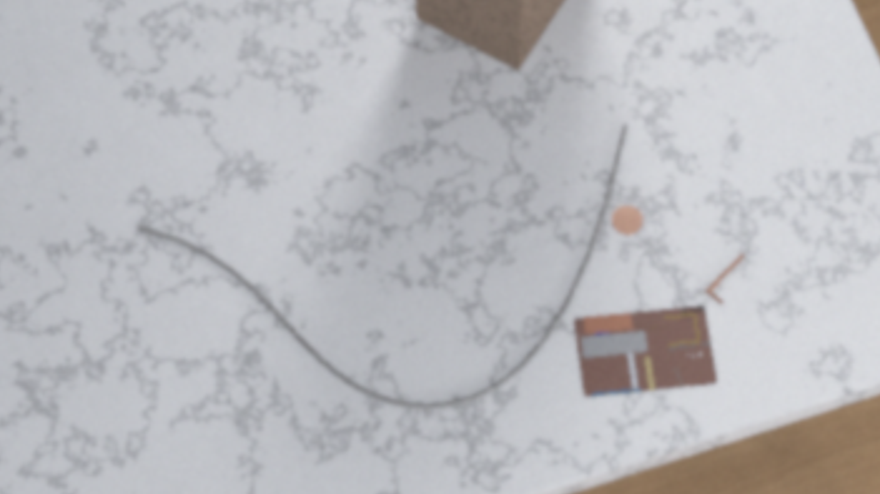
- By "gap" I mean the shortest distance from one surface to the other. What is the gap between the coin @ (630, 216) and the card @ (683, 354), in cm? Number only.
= 5
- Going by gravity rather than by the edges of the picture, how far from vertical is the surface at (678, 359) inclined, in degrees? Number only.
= 90
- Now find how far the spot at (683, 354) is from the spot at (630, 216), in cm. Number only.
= 10
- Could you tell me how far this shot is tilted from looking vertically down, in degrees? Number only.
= 23
